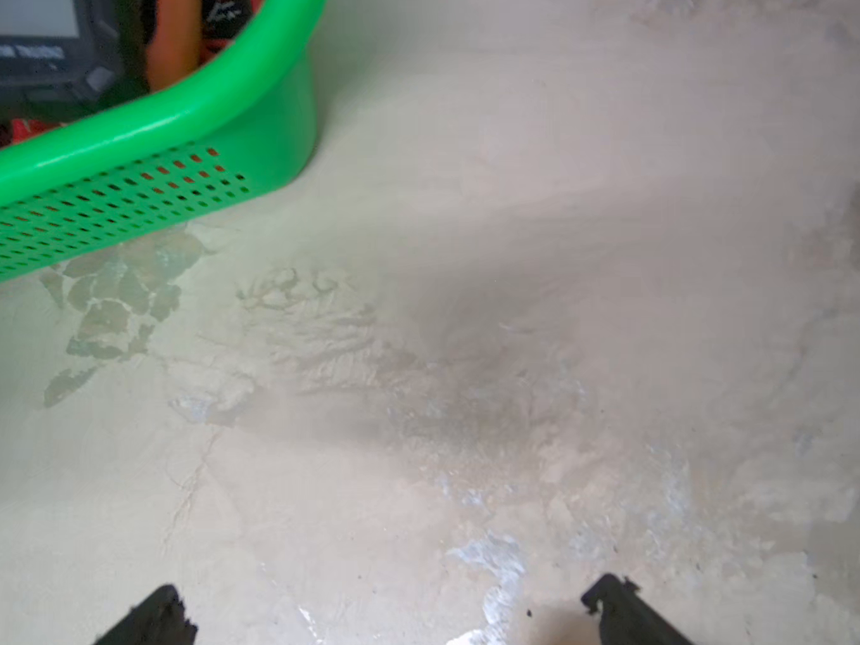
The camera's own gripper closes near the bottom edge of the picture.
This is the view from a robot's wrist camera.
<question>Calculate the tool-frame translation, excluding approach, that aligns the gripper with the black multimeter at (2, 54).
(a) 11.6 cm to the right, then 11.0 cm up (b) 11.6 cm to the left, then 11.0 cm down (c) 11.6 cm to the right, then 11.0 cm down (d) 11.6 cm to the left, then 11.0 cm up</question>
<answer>d</answer>
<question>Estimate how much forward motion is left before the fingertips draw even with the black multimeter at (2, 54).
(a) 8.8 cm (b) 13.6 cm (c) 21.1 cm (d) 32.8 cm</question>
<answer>a</answer>
